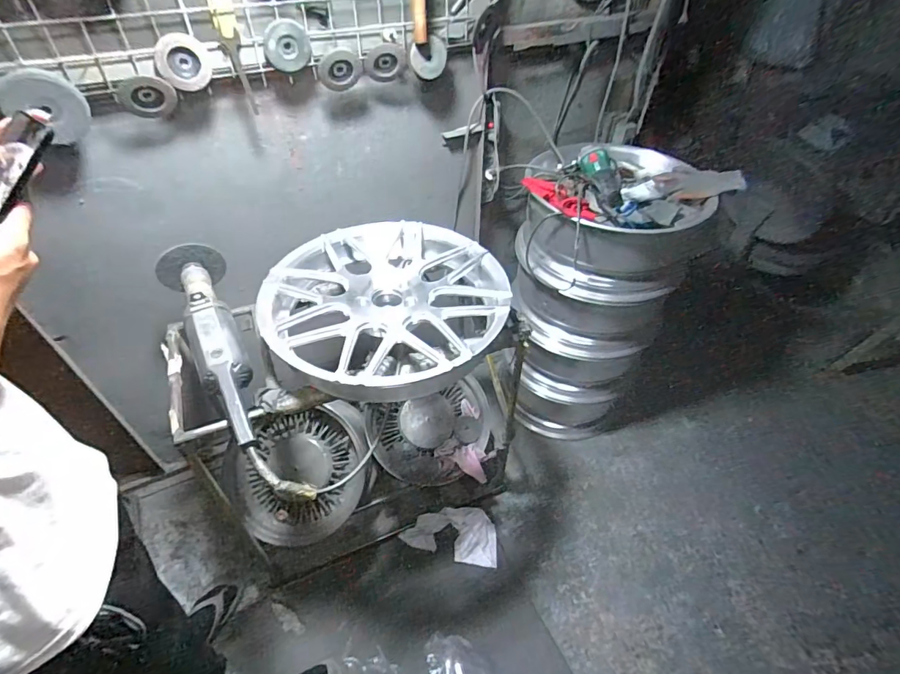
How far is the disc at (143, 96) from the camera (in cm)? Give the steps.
Endpoints: (115, 94), (178, 99)
Actual span ≈ 11.8 cm
Span in pixels = √((178 − 115)² + (99 − 94)²) = 63 px
Focal length ≈ 460 px
Distance = focal length × actual span ÷ span in pixels = 460 × 11.8 ÷ 63 = 86.2 cm
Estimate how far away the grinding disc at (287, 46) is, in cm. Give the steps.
Endpoints: (287, 18), (287, 73)
Actual span ≈ 10.9 cm
Span in pixels = 73 − 18 = 55 px
Distance = focal length × actual span ÷ span in pixels = 460 × 10.9 ÷ 55 = 91.2 cm
